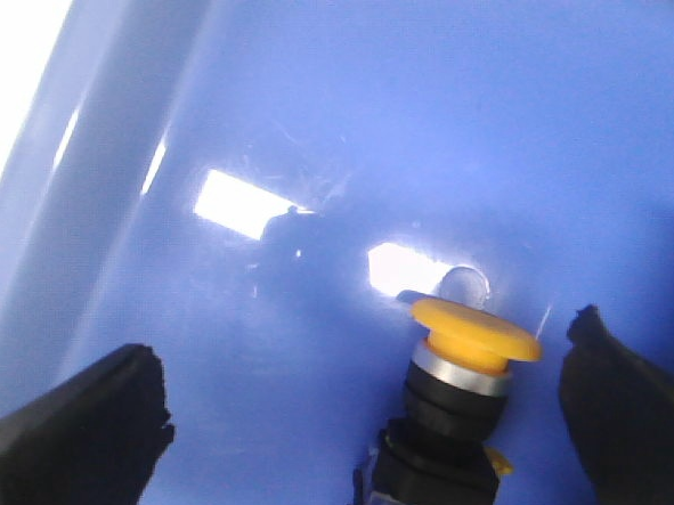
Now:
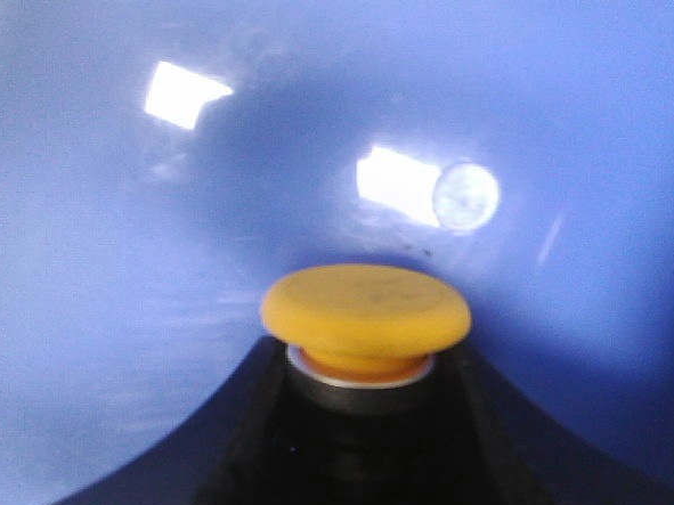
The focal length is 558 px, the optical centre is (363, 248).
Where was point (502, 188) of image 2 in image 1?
[489, 286]
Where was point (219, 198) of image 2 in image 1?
[294, 288]
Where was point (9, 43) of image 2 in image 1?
[172, 188]
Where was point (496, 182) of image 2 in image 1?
[486, 282]
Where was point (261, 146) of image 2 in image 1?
[324, 254]
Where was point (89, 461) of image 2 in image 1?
[190, 476]
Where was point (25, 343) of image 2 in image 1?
hidden
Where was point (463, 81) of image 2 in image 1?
[460, 214]
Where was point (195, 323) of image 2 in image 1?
[272, 375]
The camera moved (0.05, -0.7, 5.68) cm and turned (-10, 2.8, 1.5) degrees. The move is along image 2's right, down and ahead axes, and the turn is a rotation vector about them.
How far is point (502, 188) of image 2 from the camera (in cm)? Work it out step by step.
In image 1: (489, 286)
Lens distortion: small
Without the rotation = (489, 286) rotated by (10, -2.8, -1.5) degrees = (461, 185)
Shift in x = 461 − 502 = -41 px
Pixels from centre = 461 − 363 = 98 px
Depth = (focal length × move right − pixels from centre × move ahead) / shift = (558 × 0.05 − 98 × 5.68) / (-41) = (27.9 − 556.64) / (-41) = -528.74 / (-41) = 12.9 cm
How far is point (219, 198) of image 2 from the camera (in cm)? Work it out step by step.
In image 1: (294, 288)
Lens distortion: small
Without the rotation = (294, 288) rotated by (10, -2.8, -1.5) degrees = (266, 192)
Shift in x = 266 − 219 = 47 px
Pixels from centre = 266 − 363 = -97 px
Depth = (focal length × move right − pixels from centre × move ahead) / shift = (558 × 0.05 − (-97) × 5.68) / 47 = (27.9 − (-550.96)) / 47 = 578.86 / 47 = 12.3 cm
